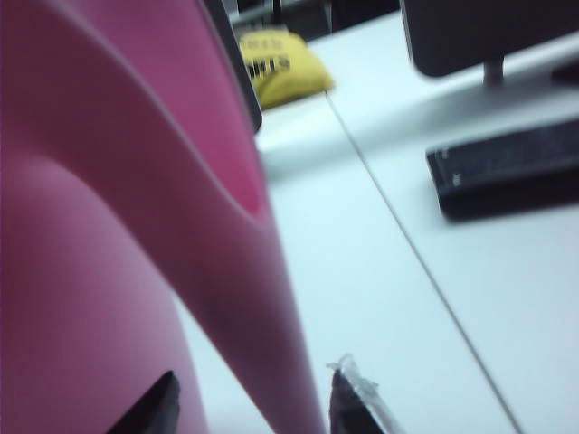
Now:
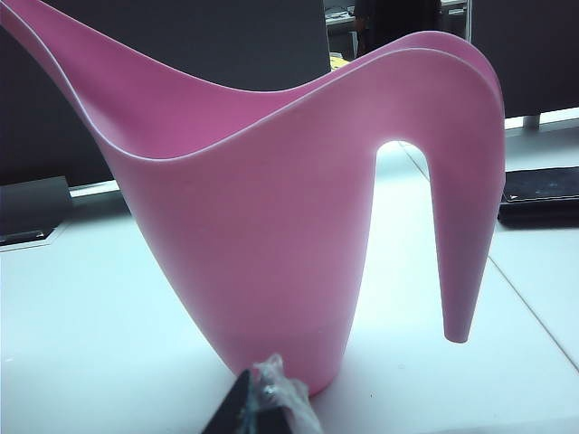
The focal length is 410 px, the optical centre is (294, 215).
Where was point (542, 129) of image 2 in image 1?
[506, 78]
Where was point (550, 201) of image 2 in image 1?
[504, 178]
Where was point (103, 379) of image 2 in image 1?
out of view
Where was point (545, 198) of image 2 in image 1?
[498, 175]
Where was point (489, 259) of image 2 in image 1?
[424, 271]
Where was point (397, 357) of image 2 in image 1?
out of view
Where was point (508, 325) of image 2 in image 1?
[439, 383]
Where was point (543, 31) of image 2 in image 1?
out of view
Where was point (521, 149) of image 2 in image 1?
[479, 109]
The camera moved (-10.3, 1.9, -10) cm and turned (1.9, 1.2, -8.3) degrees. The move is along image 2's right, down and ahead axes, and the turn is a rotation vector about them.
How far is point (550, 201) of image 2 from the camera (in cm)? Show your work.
In image 1: (504, 178)
Lens distortion: small
With the camera's turn undone = (504, 178) rotated by (-1.9, -1.2, 8.3) degrees = (495, 222)
Parallax in x = 495 - 550 = -55 px
Pixels from centre = 495 - 294 = 201 px
Depth = (focal length × move right - pixels from centre × move ahead) / parallax = (410 × (-10.3) - 201 × (-10)) / (-55) = (-4223 - (-2010)) / (-55) = -2213 / (-55) = 40.2 cm
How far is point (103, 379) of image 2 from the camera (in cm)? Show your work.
In image 1: out of view, so can't triangulate
Depth by eye ≈ 32.2 cm
